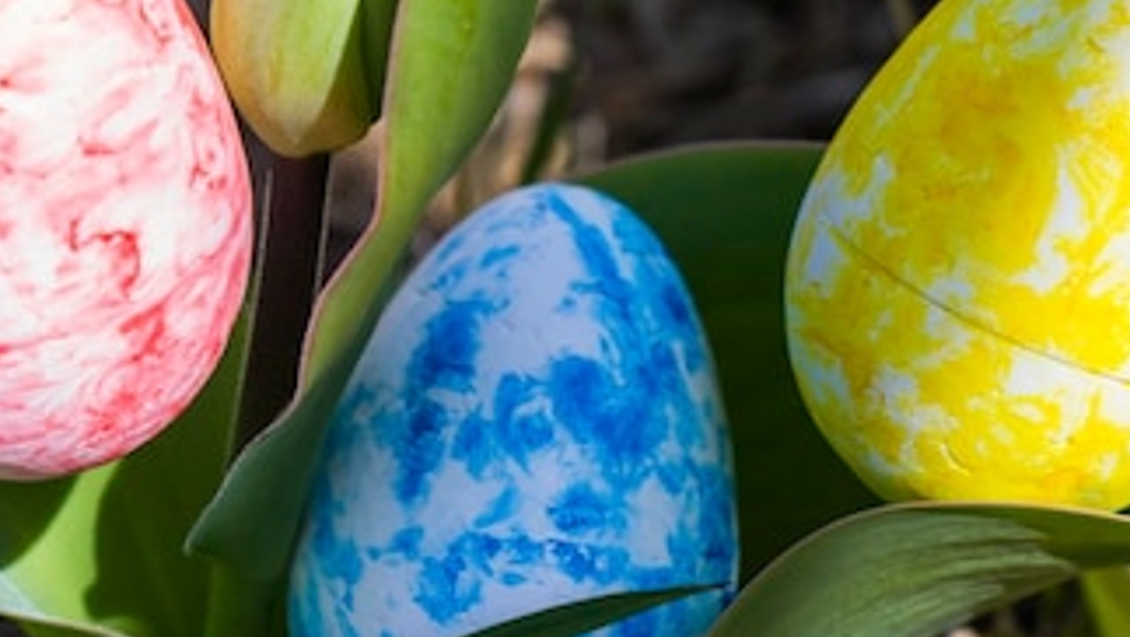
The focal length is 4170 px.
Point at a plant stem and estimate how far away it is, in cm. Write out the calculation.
Position in the image: (281, 285)
Endpoints: (236, 453), (302, 159)
Size in the image = sqrt((302 - 236)^2 + (453 - 159)^2) = 301 px
Physical size ≈ 2.9 cm
Depth = focal length * physical size / size in the image = 4170 * 2.9 / 301 = 40.2 cm
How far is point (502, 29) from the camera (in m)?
0.372
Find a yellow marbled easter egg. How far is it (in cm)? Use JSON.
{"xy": [1054, 218], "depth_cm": 37.2}
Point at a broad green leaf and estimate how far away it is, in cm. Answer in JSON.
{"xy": [29, 568], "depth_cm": 40.5}
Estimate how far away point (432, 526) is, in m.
0.392
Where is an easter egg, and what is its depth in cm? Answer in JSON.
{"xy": [512, 509], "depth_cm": 39.0}
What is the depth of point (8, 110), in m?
0.360
